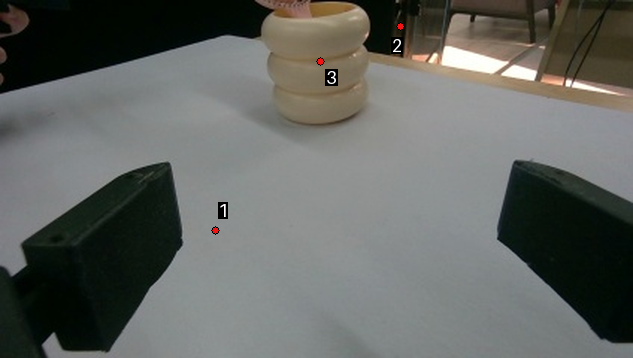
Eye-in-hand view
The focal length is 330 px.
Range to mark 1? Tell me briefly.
0.220 metres from the camera.
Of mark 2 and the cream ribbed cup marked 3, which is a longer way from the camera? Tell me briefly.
My answer is mark 2.
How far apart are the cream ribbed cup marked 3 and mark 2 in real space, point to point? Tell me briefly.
Straight line: 1.410 metres.
